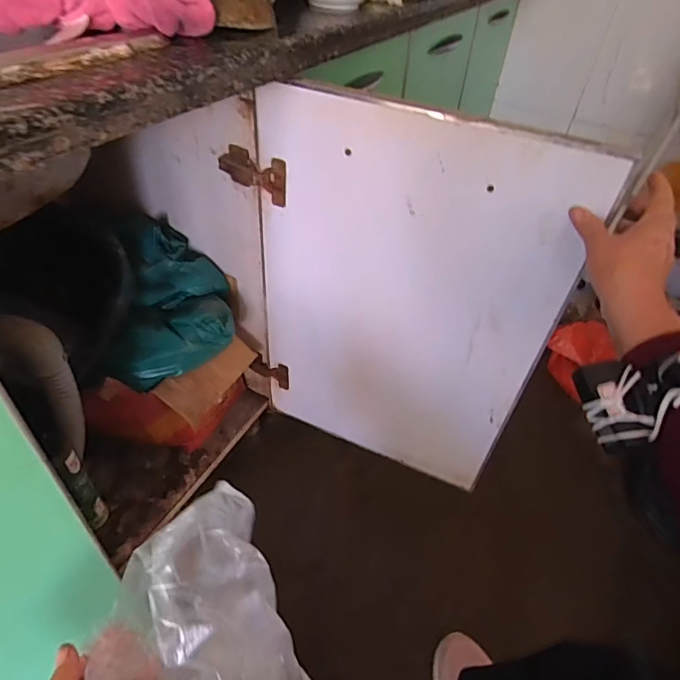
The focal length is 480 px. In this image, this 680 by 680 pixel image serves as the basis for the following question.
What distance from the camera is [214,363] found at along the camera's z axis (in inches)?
29.64

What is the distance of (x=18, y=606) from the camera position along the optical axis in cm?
64.1

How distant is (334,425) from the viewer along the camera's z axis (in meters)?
0.863

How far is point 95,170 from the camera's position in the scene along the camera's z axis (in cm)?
68.3

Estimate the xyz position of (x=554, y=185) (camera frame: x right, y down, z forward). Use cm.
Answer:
(21.1, -15.3, 46.9)

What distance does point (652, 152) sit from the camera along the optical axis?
1240 millimetres

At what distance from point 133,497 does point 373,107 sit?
670 millimetres

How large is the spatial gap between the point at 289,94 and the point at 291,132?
0.041m

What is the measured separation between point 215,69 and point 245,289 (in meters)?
0.399

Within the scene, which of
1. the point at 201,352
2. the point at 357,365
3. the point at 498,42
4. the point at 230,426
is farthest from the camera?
the point at 498,42

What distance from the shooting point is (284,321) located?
764 mm

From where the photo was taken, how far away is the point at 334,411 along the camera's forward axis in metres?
0.844

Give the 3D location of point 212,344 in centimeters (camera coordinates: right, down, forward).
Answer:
(-18.4, 0.7, 68.3)

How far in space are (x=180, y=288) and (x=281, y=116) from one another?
1.008 ft

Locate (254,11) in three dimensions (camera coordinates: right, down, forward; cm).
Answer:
(-8.3, -31.9, 46.1)

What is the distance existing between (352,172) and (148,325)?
0.366 metres

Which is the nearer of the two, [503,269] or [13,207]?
[13,207]

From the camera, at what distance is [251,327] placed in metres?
0.812

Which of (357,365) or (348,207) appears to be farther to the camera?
(357,365)

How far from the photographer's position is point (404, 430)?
809 millimetres

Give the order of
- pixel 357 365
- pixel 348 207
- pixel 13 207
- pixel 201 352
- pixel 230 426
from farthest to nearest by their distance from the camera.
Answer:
pixel 230 426 → pixel 357 365 → pixel 201 352 → pixel 348 207 → pixel 13 207

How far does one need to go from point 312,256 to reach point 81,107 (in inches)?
14.89

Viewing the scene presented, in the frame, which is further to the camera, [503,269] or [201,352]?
[201,352]
